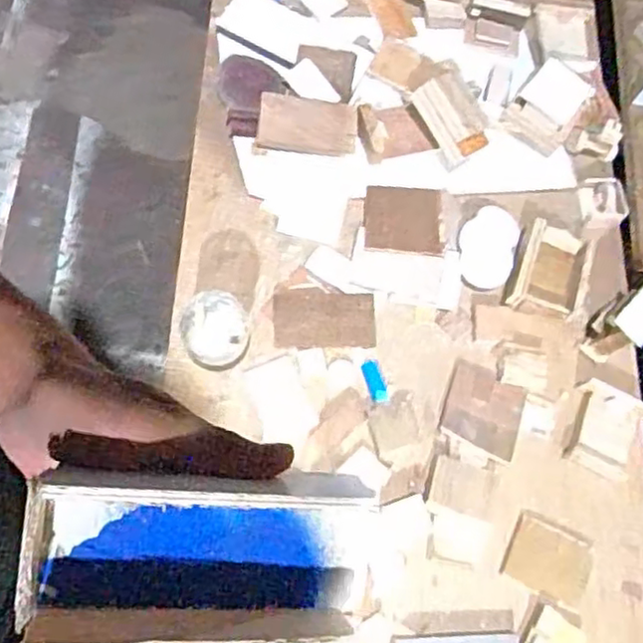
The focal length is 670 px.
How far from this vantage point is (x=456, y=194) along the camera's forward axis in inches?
32.13

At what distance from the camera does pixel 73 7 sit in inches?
70.35

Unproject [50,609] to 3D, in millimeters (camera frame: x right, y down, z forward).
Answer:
(-105, 111, 261)

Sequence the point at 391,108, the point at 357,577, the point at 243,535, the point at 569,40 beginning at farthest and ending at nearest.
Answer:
the point at 569,40
the point at 391,108
the point at 357,577
the point at 243,535

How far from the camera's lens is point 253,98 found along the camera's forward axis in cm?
80.0

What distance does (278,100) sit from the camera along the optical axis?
778mm

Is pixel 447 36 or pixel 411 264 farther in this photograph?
pixel 447 36

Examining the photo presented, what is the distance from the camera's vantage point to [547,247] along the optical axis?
2.542 feet

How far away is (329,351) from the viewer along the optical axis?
2.359ft

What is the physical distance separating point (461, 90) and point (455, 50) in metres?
0.13

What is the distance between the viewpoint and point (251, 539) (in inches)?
11.01

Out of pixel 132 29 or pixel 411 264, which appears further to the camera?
pixel 132 29

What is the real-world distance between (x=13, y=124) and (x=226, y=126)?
3.384 feet

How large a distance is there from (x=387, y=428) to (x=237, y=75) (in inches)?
17.97

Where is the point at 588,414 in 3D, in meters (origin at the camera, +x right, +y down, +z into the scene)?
(0.286, 0.100, 0.722)

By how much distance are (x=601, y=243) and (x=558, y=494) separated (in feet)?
1.02

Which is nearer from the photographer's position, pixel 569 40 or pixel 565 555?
pixel 565 555

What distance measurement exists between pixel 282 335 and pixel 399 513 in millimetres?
219

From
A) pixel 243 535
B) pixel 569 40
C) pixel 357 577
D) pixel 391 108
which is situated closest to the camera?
pixel 243 535

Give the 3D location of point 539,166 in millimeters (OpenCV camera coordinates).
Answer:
(268, -190, 828)

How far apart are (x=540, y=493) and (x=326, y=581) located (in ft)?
1.57

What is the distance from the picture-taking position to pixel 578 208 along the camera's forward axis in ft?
2.67

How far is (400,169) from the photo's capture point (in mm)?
785
